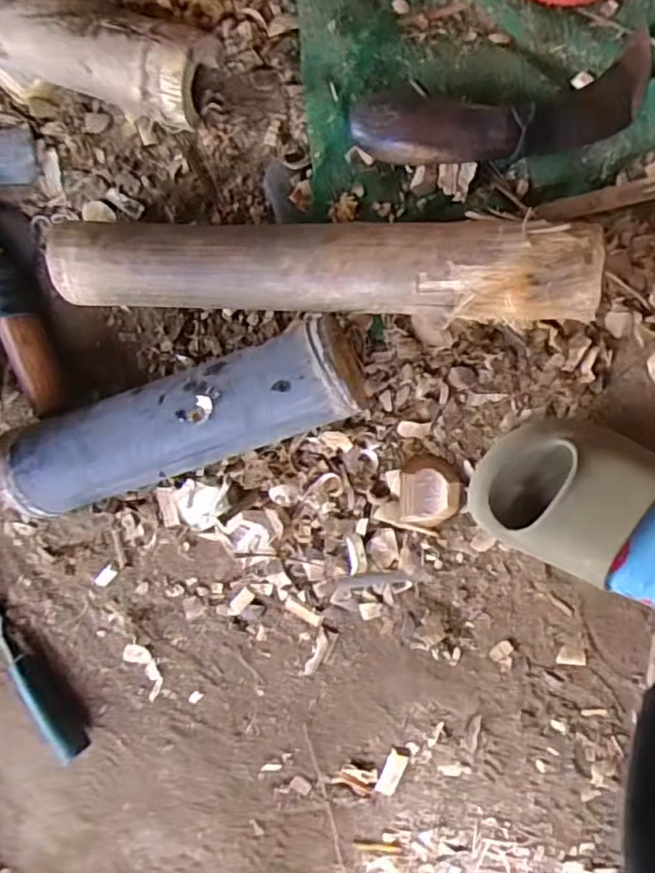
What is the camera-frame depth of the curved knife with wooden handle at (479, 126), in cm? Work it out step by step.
Opposite edges: (353, 143), (651, 71)
Physical size across the view ≈ 22.0 cm
Size in pixels = sqrt((651 - 353)^2 + (143 - 71)^2) = 307 px
Focal length ≈ 600 px
Depth = focal length * physical size / size in pixels = 600 * 22.0 / 307 = 43.0 cm
